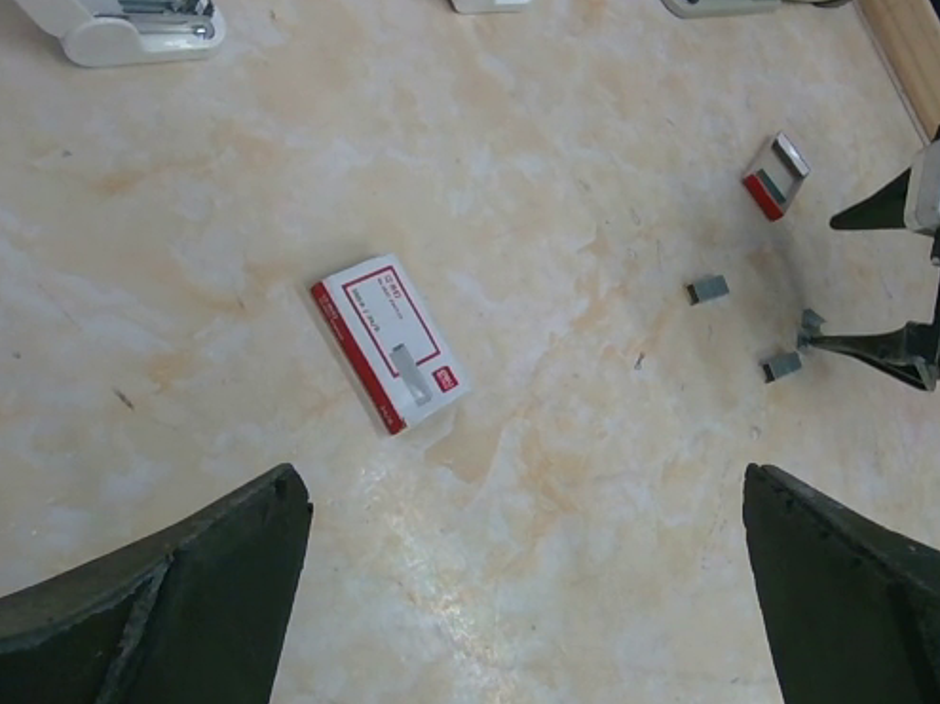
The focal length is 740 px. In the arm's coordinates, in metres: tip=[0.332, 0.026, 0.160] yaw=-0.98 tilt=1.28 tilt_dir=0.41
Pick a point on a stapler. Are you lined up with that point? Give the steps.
Stapler: pixel (109, 23)
Going straight down, the gripper lands at: (319, 567)
Error right in the picture ≈ -0.104 m
Error up in the picture ≈ 0.178 m
Picture right, in the arm's axes = (cos(yaw), sin(yaw)) = (cos(-0.98), sin(-0.98)) = (0.557, -0.830)
Picture up, in the arm's axes = (-sin(yaw), cos(yaw)) = (0.830, 0.557)
Move = error right * picture right + error up * picture up = -0.104 * (0.557, -0.830) + 0.178 * (0.830, 0.557) = (0.090, 0.185) m
Target = tip + move = (0.332, 0.026) + (0.090, 0.185) = (0.422, 0.211) m
Length of the move = sqrt(0.090^2 + 0.185^2) = 0.206 m
Lined up (within 0.02 m)? 0.206 >= 0.02, so no
